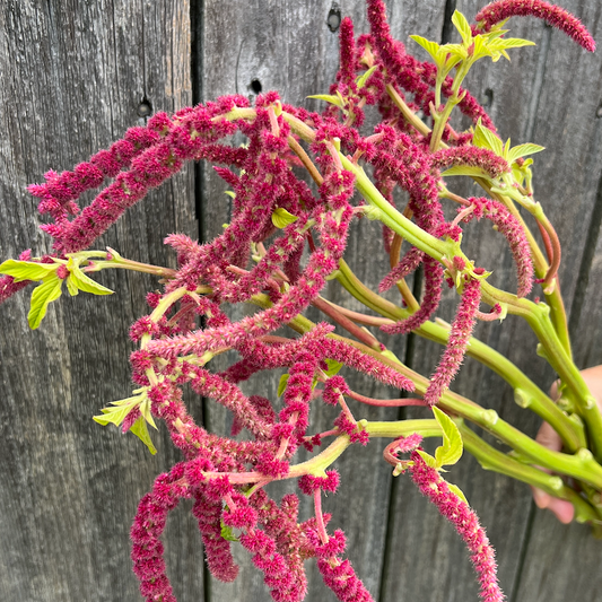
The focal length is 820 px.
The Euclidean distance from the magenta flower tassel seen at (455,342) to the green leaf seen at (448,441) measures 5.2 centimetres.
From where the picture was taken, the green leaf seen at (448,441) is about 40.9 centimetres away.
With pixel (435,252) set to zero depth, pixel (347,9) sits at 15.4 centimetres.
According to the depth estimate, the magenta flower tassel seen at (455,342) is 39.6 centimetres from the camera.
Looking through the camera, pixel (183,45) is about 53.4 centimetres away.
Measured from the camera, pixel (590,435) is 57.9 centimetres away.
